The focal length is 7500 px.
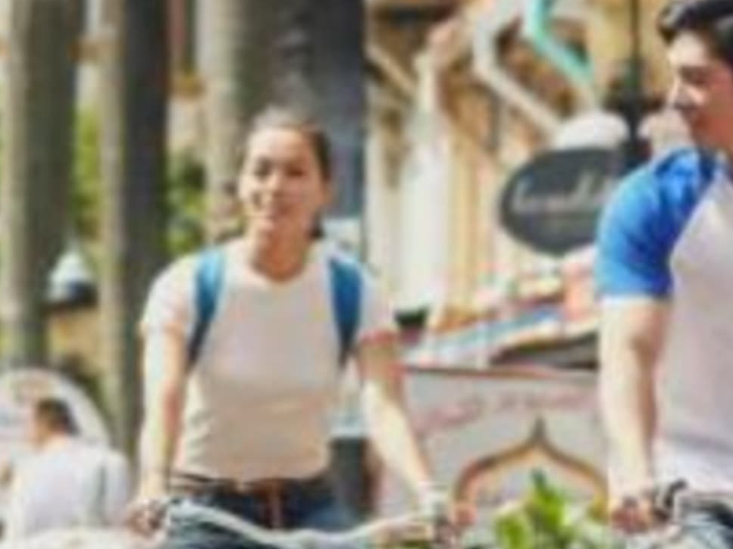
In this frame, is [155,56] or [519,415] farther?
[155,56]

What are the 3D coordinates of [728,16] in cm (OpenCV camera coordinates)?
(55, -40, 1155)

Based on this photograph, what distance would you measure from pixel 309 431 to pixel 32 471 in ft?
37.4

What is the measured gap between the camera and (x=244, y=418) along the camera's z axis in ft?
45.8

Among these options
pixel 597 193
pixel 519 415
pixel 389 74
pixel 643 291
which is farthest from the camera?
pixel 389 74

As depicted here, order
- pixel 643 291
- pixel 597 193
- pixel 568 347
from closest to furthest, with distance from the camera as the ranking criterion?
pixel 643 291 → pixel 597 193 → pixel 568 347

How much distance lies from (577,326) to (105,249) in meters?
2.86

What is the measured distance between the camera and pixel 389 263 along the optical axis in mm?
60196

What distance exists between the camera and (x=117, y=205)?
113 feet

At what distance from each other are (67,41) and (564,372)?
13.7 meters

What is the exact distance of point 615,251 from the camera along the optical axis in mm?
11664

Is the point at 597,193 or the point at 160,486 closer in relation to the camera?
the point at 160,486

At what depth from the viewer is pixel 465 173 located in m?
55.1

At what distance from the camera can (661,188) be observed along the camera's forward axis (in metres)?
11.6

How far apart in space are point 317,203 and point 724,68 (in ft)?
8.19

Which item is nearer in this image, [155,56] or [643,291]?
[643,291]

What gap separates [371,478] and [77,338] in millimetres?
18233

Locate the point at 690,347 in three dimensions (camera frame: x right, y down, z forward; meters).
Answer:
(0.50, 0.11, 11.57)

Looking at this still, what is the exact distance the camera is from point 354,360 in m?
14.2

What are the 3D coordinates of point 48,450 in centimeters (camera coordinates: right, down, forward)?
(-109, 60, 2573)

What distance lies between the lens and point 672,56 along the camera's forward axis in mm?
11613

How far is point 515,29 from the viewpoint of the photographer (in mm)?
46678

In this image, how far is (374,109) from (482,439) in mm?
35531
